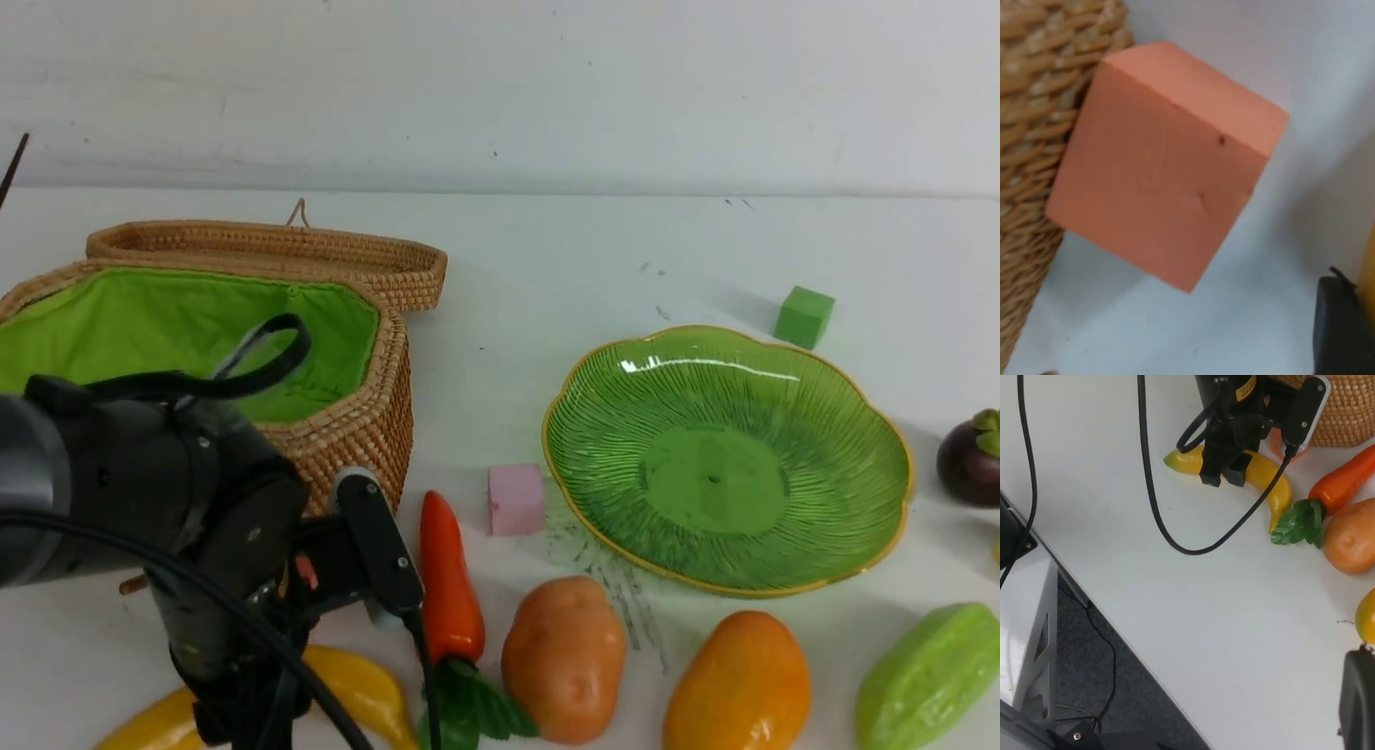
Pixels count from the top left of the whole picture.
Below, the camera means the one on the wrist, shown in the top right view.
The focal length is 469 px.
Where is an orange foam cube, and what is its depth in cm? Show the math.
Location: (1156, 172)
Edge pixels: (1079, 115), (1245, 204)
Apparent size = √((1245 - 1079)² + (204 - 115)²) = 188 px
Real size ≈ 3.2 cm
Distance = focal length × real size / apparent size = 469 × 3.2 / 188 = 8.0 cm
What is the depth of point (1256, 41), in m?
0.11
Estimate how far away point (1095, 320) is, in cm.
14.3
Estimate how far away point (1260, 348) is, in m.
0.14
